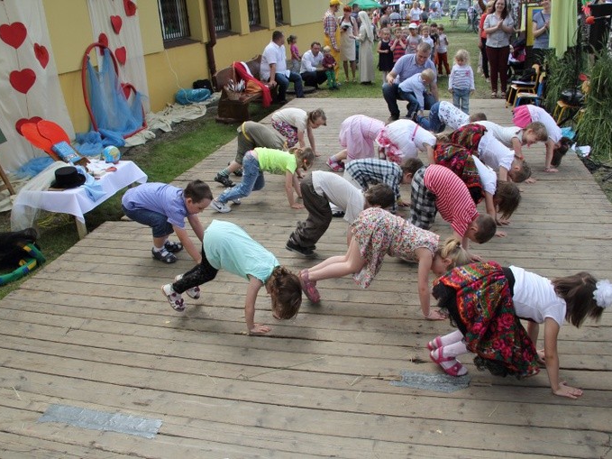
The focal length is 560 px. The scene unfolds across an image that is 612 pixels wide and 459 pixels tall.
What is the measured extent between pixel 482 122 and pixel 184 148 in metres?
4.72

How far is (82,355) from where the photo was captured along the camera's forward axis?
3746mm

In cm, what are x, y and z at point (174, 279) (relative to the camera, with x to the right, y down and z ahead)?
(-110, 42, 464)

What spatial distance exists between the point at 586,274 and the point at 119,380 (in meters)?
2.77

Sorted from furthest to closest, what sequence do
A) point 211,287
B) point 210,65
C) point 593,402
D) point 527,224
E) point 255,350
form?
point 210,65, point 527,224, point 211,287, point 255,350, point 593,402

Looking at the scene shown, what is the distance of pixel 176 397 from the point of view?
331 centimetres

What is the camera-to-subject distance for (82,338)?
3934mm

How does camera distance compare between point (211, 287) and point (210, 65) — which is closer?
point (211, 287)

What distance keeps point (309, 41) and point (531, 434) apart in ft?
52.9

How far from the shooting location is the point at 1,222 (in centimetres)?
634

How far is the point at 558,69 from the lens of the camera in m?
8.69

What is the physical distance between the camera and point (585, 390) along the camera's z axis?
126 inches

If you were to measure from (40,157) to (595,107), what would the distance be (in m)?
7.60

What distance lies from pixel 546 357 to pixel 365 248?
1354mm

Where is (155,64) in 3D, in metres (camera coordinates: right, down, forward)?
(-2.89, -3.16, 10.63)

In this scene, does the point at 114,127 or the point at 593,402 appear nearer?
the point at 593,402

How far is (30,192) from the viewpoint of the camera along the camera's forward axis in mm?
5582

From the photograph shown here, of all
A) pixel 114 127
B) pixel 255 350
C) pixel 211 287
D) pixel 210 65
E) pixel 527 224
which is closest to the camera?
pixel 255 350

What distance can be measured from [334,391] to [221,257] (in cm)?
115

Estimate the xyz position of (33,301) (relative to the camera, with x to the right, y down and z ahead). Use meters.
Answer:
(-2.20, 0.58, 4.46)

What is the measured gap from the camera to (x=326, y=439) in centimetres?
294

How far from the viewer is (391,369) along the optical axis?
136 inches

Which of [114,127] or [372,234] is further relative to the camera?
[114,127]
